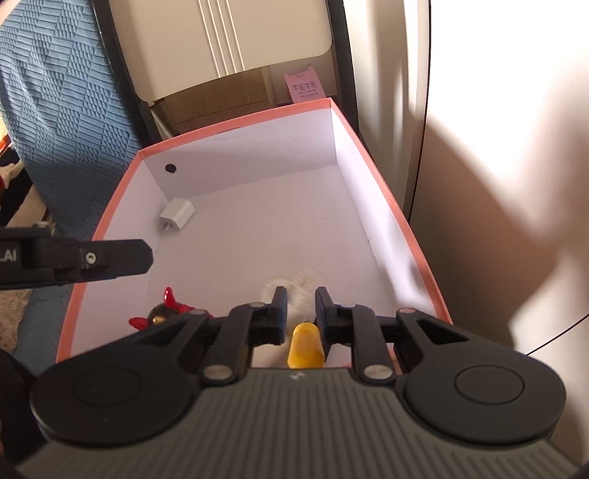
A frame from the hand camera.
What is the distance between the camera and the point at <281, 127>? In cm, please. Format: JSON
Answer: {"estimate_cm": 37.7}
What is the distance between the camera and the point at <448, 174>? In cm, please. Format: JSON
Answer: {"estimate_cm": 35.8}
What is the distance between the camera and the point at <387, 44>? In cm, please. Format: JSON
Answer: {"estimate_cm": 41.4}
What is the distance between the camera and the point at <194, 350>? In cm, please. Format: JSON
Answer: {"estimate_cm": 7.0}
